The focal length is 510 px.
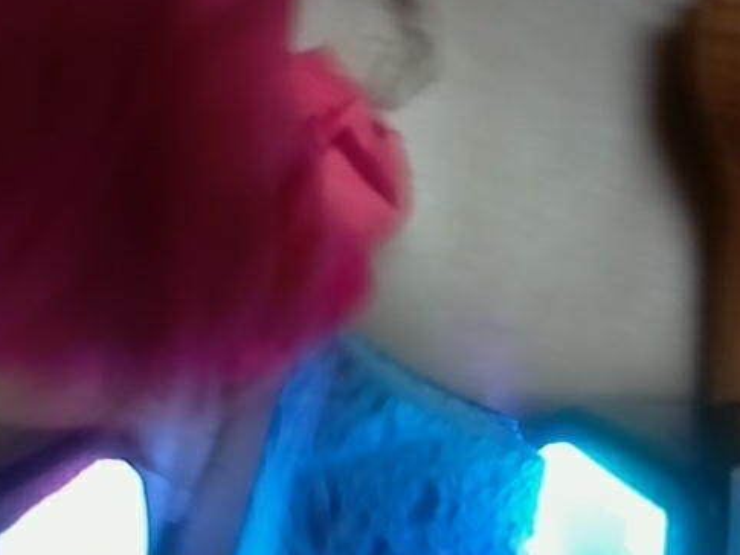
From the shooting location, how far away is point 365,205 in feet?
0.223

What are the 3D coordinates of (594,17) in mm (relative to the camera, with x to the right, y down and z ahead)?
(31, -36, 70)

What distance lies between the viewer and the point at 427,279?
68mm

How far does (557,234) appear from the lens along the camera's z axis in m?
0.070

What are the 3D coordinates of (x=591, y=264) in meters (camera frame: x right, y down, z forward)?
(0.030, -0.002, 0.071)

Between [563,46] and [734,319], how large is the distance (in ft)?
0.138

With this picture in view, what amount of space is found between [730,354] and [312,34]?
0.228ft

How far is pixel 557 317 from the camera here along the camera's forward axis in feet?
0.230

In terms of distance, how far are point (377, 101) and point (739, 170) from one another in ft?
0.145

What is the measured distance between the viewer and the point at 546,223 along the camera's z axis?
0.230 feet

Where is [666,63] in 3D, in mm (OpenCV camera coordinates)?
(41, -30, 72)

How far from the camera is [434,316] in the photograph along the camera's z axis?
68mm

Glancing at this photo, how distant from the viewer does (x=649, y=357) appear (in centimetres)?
7.1

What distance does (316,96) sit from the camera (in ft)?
0.219

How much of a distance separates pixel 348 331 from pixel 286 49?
3.9cm

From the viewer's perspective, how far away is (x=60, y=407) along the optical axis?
0.064 metres

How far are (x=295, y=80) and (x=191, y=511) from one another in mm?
61

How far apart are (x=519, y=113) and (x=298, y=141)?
0.030 m
